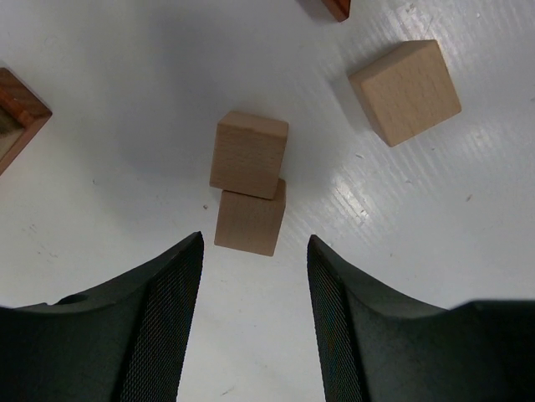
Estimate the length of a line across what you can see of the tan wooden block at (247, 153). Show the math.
Real size ≈ 2.8 cm
Endpoints: (215, 147), (281, 161)
Apparent size = √((281 − 215)² + (161 − 147)²) = 67 px
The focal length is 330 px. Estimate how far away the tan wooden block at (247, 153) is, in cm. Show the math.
Depth = focal length × real size ÷ apparent size = 330 × 2.8 ÷ 67 = 13.8 cm
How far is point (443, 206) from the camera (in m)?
0.175
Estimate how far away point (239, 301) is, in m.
0.214
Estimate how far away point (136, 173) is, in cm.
17.8
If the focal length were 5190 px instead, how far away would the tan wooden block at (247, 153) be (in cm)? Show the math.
Depth = focal length × real size ÷ apparent size = 5190 × 2.8 ÷ 67 = 216.9 cm
